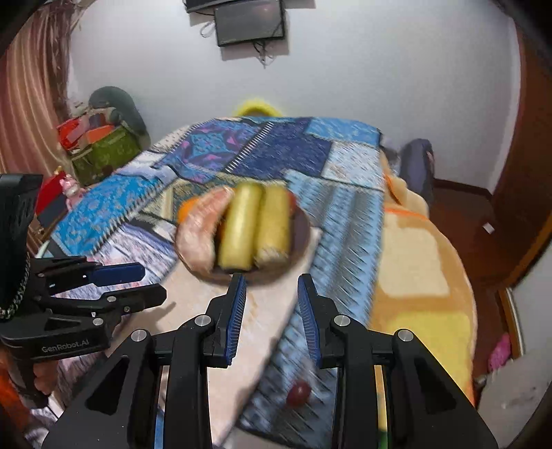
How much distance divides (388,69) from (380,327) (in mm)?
1367

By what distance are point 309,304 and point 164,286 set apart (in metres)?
0.218

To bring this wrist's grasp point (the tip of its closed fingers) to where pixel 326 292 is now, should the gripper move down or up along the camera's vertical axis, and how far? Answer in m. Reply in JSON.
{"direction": "down", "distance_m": 0.034}

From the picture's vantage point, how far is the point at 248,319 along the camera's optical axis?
21.2cm

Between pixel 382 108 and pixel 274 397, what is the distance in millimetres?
1446

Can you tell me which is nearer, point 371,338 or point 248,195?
point 371,338

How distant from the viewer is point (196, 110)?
1.229 meters

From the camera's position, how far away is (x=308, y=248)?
273 mm

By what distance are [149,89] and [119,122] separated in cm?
32.9

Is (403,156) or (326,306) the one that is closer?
(326,306)

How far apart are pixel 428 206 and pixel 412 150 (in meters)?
0.363

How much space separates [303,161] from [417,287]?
32.5cm

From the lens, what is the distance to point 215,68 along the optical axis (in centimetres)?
101.9

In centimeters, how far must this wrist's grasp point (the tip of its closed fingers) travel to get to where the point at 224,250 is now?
11.0

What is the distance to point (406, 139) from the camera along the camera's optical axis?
113.3 cm

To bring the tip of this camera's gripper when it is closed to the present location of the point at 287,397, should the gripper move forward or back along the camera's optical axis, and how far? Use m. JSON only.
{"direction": "forward", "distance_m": 0.019}

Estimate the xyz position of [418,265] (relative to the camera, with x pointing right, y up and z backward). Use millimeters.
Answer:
(199, -49, -232)

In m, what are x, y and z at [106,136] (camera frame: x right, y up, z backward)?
(-1.145, 0.648, -1.058)

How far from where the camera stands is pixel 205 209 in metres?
0.242

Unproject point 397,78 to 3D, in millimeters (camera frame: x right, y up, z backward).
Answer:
(768, 902, -870)

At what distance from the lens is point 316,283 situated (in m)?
0.235

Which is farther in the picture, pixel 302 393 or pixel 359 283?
pixel 359 283

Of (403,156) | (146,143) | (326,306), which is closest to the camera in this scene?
(326,306)

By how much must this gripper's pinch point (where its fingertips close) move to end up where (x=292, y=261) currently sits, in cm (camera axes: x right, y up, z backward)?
(2.6, -0.4, -13.2)

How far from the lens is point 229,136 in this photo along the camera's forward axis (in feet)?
1.767

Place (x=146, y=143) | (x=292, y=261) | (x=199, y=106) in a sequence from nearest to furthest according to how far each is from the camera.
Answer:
1. (x=292, y=261)
2. (x=199, y=106)
3. (x=146, y=143)

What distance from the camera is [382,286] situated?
0.727ft
